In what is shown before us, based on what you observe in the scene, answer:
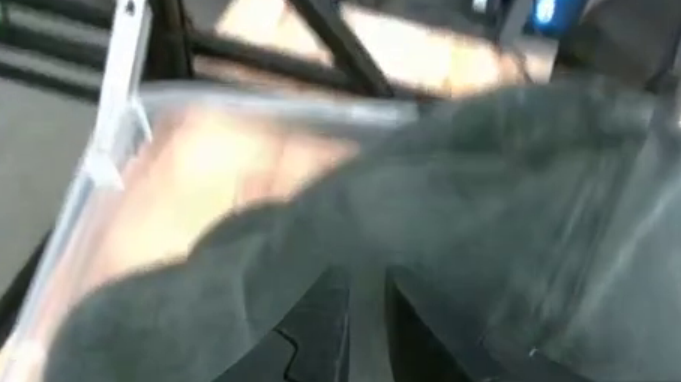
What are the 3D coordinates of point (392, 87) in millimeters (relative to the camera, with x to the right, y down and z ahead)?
(41, -83, 396)

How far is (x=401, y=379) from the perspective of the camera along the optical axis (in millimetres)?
92

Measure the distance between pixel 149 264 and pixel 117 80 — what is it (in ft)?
0.481

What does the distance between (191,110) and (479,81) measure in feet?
0.940

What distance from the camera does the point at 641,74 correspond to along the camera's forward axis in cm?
30.9

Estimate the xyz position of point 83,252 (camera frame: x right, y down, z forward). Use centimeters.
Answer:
(-18.8, 4.5, 34.8)

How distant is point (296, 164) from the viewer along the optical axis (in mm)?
416

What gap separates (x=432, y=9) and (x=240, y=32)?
116.9 centimetres

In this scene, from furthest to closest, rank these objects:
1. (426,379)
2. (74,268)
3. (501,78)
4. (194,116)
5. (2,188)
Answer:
(2,188) > (501,78) > (194,116) > (74,268) > (426,379)

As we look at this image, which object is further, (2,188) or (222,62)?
(2,188)

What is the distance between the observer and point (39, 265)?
1.113ft

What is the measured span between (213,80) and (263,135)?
0.084 metres

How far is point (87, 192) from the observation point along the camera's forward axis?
0.377 meters

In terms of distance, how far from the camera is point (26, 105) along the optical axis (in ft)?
4.678

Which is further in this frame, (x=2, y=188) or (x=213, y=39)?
(x=2, y=188)

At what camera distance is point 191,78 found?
0.440m

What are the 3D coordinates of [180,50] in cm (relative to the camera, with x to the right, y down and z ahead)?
(-13.4, -11.8, 40.8)

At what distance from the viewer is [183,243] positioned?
1.186 ft

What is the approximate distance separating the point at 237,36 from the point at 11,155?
114.7 centimetres

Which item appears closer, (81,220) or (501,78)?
(81,220)

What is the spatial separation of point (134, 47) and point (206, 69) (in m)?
0.102

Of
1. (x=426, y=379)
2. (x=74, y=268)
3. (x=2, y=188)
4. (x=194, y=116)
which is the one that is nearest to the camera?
(x=426, y=379)

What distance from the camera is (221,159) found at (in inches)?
16.12
